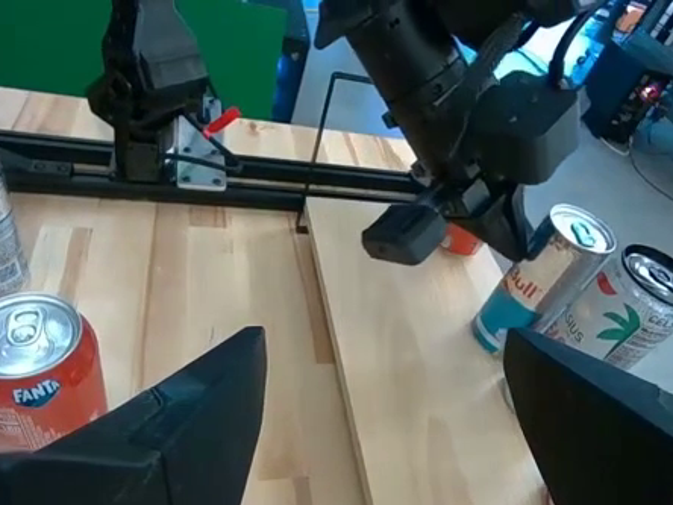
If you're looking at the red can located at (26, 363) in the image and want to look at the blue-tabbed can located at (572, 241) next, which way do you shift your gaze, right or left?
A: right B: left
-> A
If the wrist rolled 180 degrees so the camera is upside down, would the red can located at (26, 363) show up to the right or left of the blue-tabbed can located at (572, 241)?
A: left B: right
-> B
